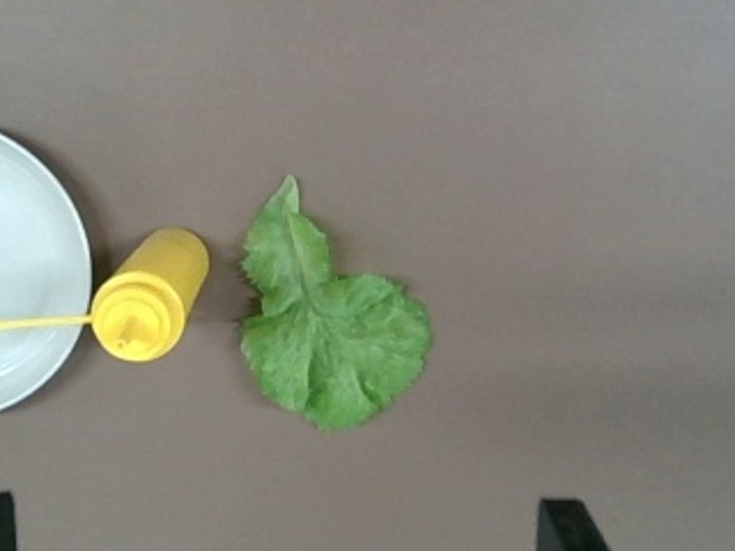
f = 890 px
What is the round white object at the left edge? A plate
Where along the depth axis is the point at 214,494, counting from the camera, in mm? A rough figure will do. About 631 millimeters.
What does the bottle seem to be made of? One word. Plastic
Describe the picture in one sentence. A green lettuce leaf lies on a plain brownish-grey surface beside a yellow squeeze bottle, with part of a white plate at the left edge.
